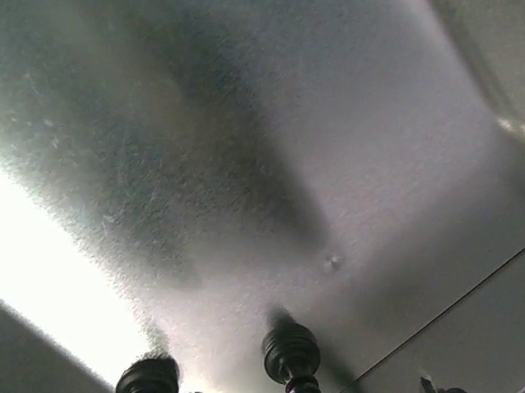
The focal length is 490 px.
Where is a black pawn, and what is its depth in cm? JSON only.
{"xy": [291, 366], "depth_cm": 13.0}
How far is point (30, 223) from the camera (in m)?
0.111
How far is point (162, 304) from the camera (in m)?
0.126
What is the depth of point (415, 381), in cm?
13.7
